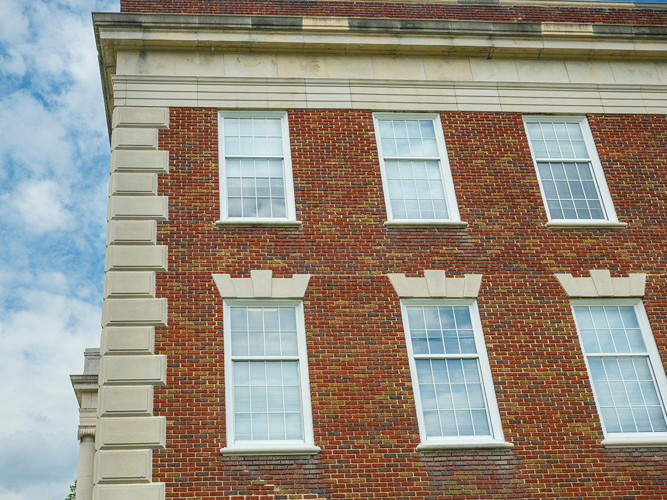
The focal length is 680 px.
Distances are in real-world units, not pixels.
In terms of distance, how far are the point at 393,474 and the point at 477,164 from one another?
6.13 meters

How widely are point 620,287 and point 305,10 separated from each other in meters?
8.15

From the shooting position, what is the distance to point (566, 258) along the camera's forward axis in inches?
501

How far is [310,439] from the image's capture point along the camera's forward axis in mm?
10318

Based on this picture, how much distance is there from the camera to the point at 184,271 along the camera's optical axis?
36.9 feet

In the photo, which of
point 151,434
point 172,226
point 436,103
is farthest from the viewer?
point 436,103

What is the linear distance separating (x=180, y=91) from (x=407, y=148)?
4.49m

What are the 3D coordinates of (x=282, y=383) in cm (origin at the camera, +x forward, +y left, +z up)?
(1077, 83, -215)

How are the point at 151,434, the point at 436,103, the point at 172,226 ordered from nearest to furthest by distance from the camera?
the point at 151,434, the point at 172,226, the point at 436,103

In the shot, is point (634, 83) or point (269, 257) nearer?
point (269, 257)

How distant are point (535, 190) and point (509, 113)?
1.74m

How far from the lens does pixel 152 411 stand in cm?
1007

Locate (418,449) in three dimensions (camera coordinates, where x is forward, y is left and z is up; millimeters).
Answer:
(10521, -1287, -3089)

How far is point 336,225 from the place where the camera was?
1218 cm

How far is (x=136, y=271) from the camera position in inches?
437

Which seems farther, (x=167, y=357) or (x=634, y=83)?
(x=634, y=83)

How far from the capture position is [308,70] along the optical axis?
13561 millimetres

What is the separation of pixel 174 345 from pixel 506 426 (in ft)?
17.9

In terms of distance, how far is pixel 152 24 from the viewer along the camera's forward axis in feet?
42.4

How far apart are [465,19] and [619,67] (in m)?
3.29

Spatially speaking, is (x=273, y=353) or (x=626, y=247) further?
(x=626, y=247)

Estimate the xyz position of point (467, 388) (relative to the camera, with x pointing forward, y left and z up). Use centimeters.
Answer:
(1135, -217, -228)

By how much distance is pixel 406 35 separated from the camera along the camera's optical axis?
13.9m
